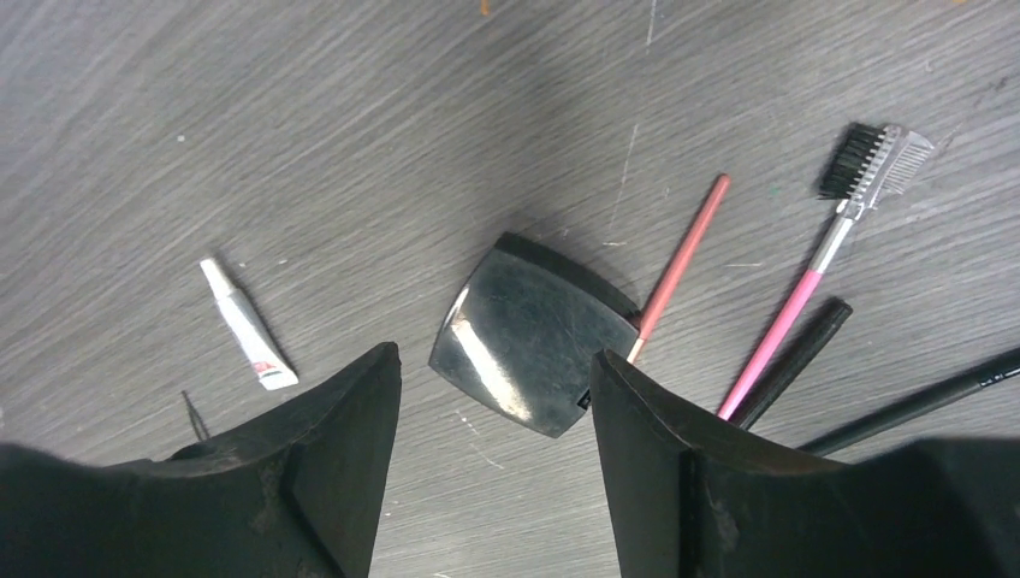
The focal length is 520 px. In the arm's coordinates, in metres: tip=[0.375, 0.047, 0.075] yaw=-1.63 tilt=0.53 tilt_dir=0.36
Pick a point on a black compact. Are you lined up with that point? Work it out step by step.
Black compact: at (540, 313)
Where the gripper would land: (523, 299)
Error right in the image ≈ 0.006 m
Error up in the image ≈ -0.006 m
Image right, in the arm's axes = (cos(yaw), sin(yaw)) = (cos(-1.63), sin(-1.63)) = (-0.059, -0.998)
Image up, in the arm's axes = (-sin(yaw), cos(yaw)) = (0.998, -0.059)
Move = error right * image right + error up * image up = 0.006 * (-0.059, -0.998) + (-0.006) * (0.998, -0.059) = (-0.006, -0.006) m
Target = tip + move = (0.375, 0.047) + (-0.006, -0.006) = (0.369, 0.041) m
Length of the move = sqrt((-0.006)^2 + (-0.006)^2) = 0.008 m
Lined up (within 0.02 m)? 0.008 < 0.02, so yes
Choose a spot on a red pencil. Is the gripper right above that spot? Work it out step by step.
Red pencil: at (685, 253)
Where the gripper would land: (523, 299)
Error right in the image ≈ 0.056 m
Error up in the image ≈ 0.016 m
Image right, in the arm's axes = (cos(yaw), sin(yaw)) = (cos(-1.63), sin(-1.63)) = (-0.059, -0.998)
Image up, in the arm's axes = (-sin(yaw), cos(yaw)) = (0.998, -0.059)
Move = error right * image right + error up * image up = 0.056 * (-0.059, -0.998) + 0.016 * (0.998, -0.059) = (0.013, -0.057) m
Target = tip + move = (0.375, 0.047) + (0.013, -0.057) = (0.388, -0.010) m
Length of the move = sqrt(0.013^2 + (-0.057)^2) = 0.058 m
Lined up (within 0.02 m)? 0.058 >= 0.02, so no
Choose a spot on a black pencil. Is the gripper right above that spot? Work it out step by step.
Black pencil: at (947, 391)
Where the gripper would land: (523, 299)
Error right in the image ≈ 0.153 m
Error up in the image ≈ -0.029 m
Image right, in the arm's axes = (cos(yaw), sin(yaw)) = (cos(-1.63), sin(-1.63)) = (-0.059, -0.998)
Image up, in the arm's axes = (-sin(yaw), cos(yaw)) = (0.998, -0.059)
Move = error right * image right + error up * image up = 0.153 * (-0.059, -0.998) + (-0.029) * (0.998, -0.059) = (-0.038, -0.151) m
Target = tip + move = (0.375, 0.047) + (-0.038, -0.151) = (0.337, -0.104) m
Length of the move = sqrt((-0.038)^2 + (-0.151)^2) = 0.156 m
Lined up (within 0.02 m)? 0.156 >= 0.02, so no
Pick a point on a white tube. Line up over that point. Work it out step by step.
White tube: at (278, 376)
Where the gripper would land: (523, 299)
Error right in the image ≈ -0.124 m
Error up in the image ≈ -0.059 m
Image right, in the arm's axes = (cos(yaw), sin(yaw)) = (cos(-1.63), sin(-1.63)) = (-0.059, -0.998)
Image up, in the arm's axes = (-sin(yaw), cos(yaw)) = (0.998, -0.059)
Move = error right * image right + error up * image up = -0.124 * (-0.059, -0.998) + (-0.059) * (0.998, -0.059) = (-0.052, 0.127) m
Target = tip + move = (0.375, 0.047) + (-0.052, 0.127) = (0.323, 0.174) m
Length of the move = sqrt((-0.052)^2 + 0.127^2) = 0.137 m
Already lined up (within 0.02 m)? 0.137 >= 0.02, so no
